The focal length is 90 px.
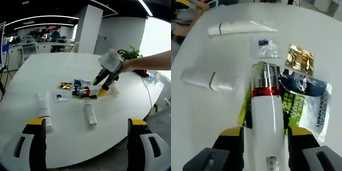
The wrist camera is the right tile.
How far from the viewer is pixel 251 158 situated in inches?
4.60

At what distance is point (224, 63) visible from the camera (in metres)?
0.184

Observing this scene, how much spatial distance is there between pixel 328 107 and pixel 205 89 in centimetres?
23.7

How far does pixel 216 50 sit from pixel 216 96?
11.3 centimetres

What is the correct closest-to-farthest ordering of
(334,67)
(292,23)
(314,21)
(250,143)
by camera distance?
(250,143)
(334,67)
(292,23)
(314,21)

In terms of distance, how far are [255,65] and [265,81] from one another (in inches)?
2.37

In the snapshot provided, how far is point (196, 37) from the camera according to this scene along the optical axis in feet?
0.756

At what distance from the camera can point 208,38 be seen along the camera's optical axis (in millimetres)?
221

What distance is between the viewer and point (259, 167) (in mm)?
85

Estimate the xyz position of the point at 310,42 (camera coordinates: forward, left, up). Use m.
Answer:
(0.209, -0.145, 0.118)

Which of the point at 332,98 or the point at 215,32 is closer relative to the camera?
the point at 332,98

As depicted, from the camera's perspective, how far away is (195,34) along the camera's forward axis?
9.37 inches

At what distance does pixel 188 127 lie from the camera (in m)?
0.134

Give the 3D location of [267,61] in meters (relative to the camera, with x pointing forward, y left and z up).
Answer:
(0.183, -0.021, 0.048)

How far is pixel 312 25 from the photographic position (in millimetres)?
251

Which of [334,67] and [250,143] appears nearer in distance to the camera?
[250,143]

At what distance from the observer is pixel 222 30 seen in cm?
20.2

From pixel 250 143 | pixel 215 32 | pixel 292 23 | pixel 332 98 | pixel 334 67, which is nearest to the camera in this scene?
pixel 250 143

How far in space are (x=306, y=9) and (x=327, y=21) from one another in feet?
0.423

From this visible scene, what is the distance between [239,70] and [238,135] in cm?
12.2

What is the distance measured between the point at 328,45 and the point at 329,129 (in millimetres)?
241

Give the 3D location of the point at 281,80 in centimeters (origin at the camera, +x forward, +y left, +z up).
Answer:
(16.3, -4.4, 0.9)

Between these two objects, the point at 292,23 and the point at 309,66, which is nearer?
the point at 309,66
